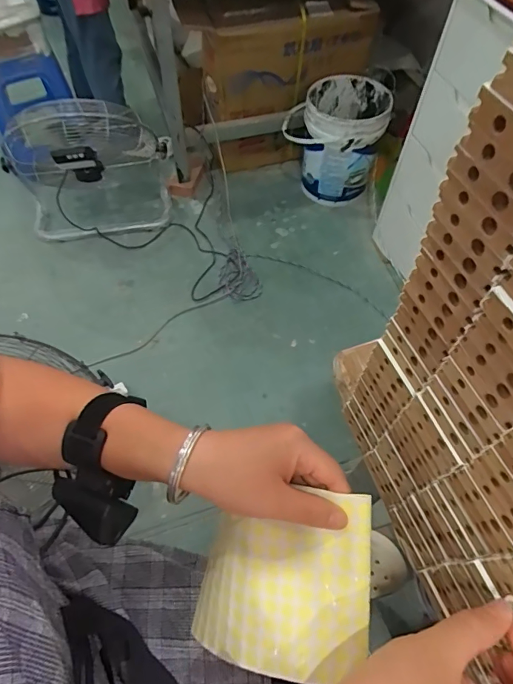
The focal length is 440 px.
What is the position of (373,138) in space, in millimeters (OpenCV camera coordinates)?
(407, -711, 1543)

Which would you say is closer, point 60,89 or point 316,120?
point 316,120

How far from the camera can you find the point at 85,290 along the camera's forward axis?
5.390ft

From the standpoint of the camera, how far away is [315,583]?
0.983 ft

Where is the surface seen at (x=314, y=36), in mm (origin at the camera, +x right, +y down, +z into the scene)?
(188, -996, 1435)

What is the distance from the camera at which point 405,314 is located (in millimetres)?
288

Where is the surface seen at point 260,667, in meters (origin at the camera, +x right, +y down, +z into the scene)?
(0.002, 0.218, 0.298)

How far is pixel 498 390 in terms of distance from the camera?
219 millimetres

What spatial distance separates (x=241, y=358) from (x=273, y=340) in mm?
124

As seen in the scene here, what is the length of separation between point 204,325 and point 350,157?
80.0 centimetres

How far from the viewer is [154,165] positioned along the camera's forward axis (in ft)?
5.771

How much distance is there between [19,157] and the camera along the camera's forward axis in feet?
4.889

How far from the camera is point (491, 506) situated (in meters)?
0.252

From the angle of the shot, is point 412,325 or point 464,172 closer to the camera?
point 464,172

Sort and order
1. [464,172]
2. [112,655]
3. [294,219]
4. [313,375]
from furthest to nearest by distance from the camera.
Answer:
[294,219]
[313,375]
[112,655]
[464,172]

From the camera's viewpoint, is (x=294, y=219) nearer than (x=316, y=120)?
No

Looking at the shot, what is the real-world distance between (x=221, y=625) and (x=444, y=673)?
153 millimetres

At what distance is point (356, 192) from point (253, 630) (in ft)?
5.548

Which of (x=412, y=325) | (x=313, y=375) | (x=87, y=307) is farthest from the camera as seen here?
(x=87, y=307)

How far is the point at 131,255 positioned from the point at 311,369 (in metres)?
0.833

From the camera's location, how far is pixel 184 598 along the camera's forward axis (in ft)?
1.401

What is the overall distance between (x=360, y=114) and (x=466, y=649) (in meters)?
1.808

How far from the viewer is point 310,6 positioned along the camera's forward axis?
144.0 cm
